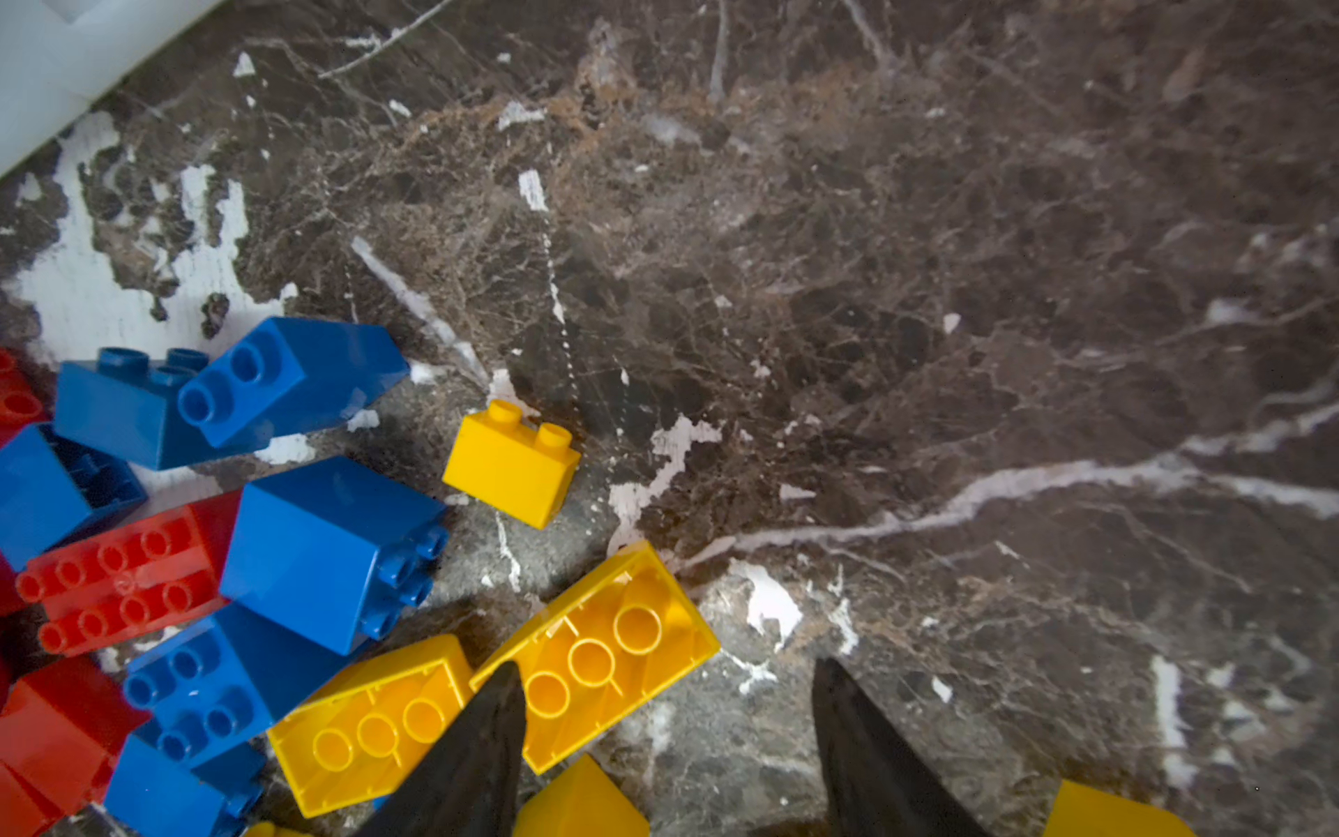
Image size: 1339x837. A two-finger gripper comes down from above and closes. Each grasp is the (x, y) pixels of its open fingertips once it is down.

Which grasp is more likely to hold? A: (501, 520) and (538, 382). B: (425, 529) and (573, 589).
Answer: A

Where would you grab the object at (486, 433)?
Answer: [[501, 531], [546, 374]]

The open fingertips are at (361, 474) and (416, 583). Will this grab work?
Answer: No

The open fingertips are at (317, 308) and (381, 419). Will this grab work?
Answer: Yes

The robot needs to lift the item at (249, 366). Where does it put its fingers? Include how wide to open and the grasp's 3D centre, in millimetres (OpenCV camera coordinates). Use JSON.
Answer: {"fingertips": [[269, 285], [391, 469]], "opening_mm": 60, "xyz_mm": [-96, -11, 136]}

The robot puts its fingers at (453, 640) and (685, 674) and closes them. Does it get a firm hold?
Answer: No

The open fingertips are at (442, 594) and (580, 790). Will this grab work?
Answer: No

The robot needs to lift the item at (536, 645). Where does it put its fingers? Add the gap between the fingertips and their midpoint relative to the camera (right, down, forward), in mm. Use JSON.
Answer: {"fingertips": [[544, 553], [657, 707]], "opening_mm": 57, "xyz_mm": [-19, 60, 144]}

